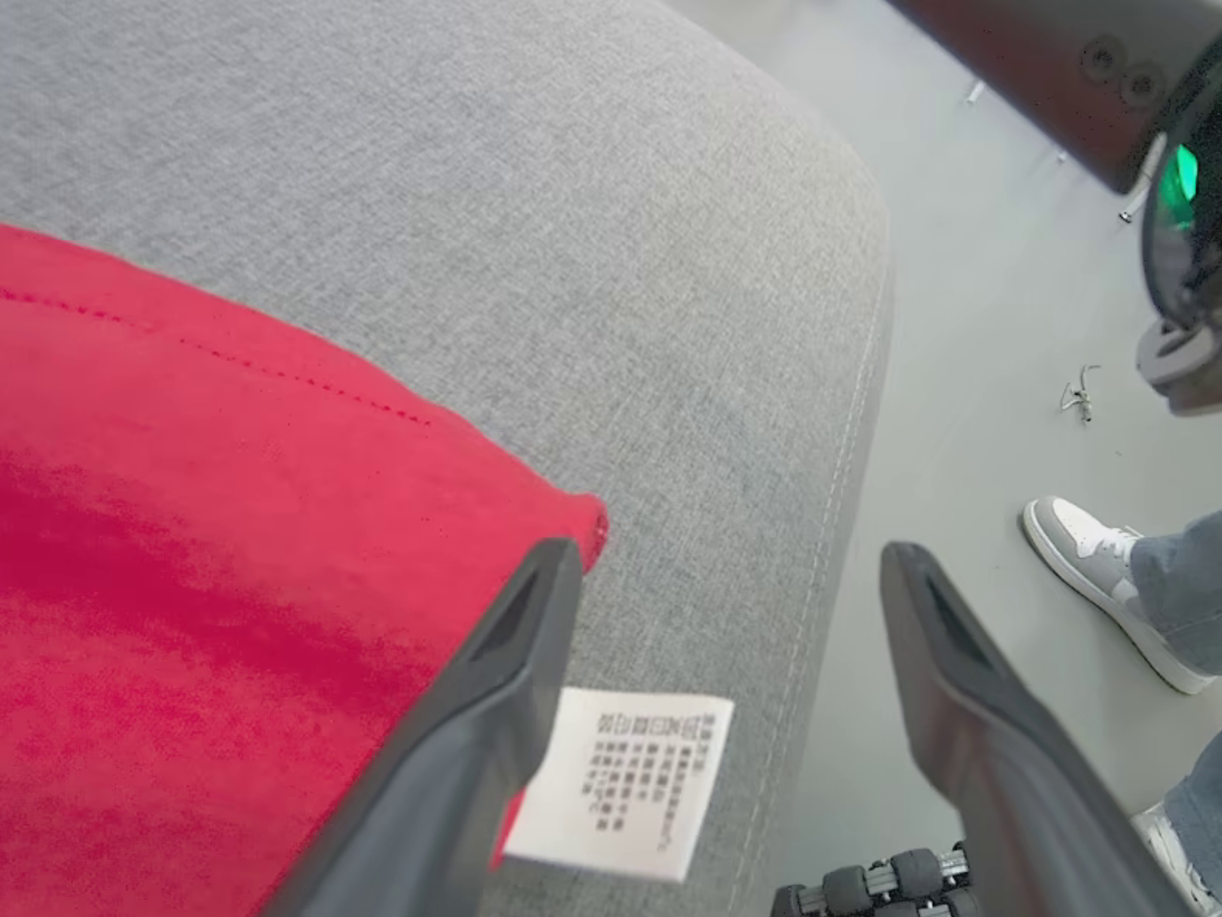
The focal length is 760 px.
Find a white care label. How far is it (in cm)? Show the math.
Pixel: (614, 807)
Edge pixels: (595, 869), (641, 693)
Size in the image = sqrt((641 - 595)^2 + (869 - 693)^2) = 182 px
Actual size: about 2.5 cm
Depth = focal length * actual size / size in the image = 760 * 2.5 / 182 = 10.4 cm
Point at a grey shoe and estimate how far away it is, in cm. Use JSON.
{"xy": [1088, 547], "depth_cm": 90.5}
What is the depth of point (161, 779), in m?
0.102
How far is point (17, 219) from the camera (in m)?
0.136
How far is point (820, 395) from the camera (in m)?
0.253
